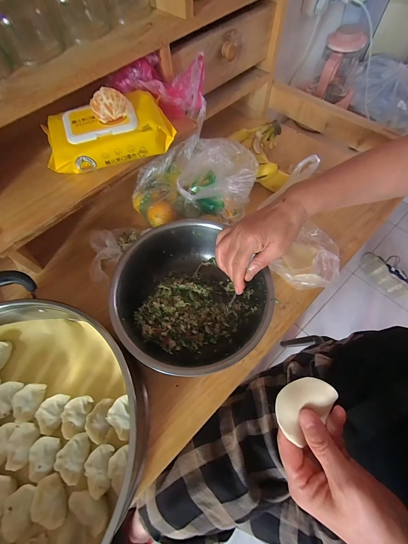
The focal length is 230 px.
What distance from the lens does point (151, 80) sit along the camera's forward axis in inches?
13.57

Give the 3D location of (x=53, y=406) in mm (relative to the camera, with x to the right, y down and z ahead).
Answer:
(-206, 185, 306)

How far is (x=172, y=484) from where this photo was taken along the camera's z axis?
323mm

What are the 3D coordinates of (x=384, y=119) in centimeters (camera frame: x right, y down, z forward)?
(63.0, -52.9, 82.6)

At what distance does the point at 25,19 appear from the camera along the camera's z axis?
0.904 feet

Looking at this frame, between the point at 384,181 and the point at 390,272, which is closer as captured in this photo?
the point at 384,181

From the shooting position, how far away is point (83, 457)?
0.284 meters

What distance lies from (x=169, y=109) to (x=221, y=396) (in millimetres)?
448

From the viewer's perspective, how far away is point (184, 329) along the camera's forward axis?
1.116ft

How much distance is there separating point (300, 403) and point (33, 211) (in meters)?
0.394

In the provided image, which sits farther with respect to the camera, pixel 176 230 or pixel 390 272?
pixel 390 272

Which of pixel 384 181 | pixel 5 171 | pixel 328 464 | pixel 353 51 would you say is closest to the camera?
pixel 328 464

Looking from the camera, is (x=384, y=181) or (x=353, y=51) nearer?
(x=384, y=181)

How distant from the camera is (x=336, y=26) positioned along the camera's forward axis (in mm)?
714

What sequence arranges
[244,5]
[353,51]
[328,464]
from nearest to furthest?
[328,464] → [244,5] → [353,51]

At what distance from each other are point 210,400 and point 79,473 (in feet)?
0.607

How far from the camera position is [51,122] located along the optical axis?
0.318 m

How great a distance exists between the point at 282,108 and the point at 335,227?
1.088 feet

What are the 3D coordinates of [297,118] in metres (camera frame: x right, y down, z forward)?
(0.223, -0.363, 0.560)

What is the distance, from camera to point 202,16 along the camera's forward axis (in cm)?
35.3

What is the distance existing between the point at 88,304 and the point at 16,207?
0.176 m

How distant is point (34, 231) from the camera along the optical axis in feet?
0.983

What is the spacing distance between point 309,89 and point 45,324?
1135 millimetres
